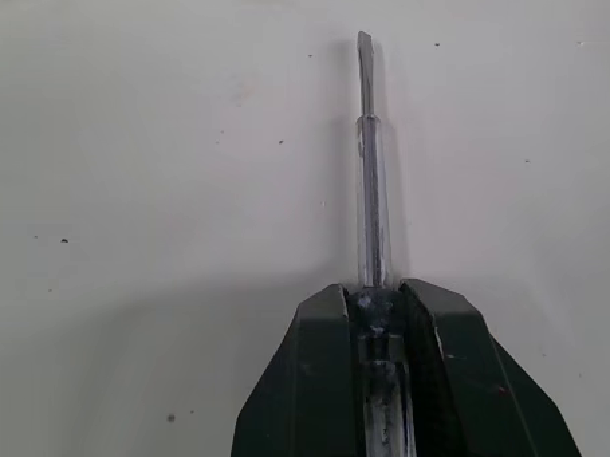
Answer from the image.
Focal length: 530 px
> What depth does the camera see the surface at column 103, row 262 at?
Around 4.2 in.
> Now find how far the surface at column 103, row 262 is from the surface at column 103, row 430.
Around 1.3 in.
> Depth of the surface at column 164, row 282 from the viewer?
Around 4.1 in.
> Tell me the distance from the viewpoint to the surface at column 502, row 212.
Around 4.3 in.
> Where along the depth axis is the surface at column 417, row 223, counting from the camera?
Around 4.3 in.
